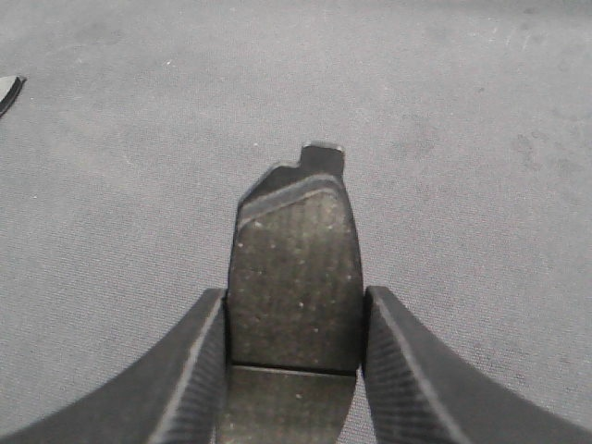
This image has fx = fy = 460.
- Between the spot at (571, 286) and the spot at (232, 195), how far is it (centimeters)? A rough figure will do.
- Approximately 32 centimeters
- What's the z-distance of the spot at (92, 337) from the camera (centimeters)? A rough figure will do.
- Approximately 40 centimeters
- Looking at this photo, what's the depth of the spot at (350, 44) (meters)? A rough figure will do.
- Approximately 0.57 meters
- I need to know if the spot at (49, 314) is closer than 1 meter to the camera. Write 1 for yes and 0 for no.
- 1
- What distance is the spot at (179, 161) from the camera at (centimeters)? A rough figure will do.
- Approximately 50 centimeters
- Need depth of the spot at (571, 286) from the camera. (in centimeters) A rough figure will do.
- Approximately 39 centimeters
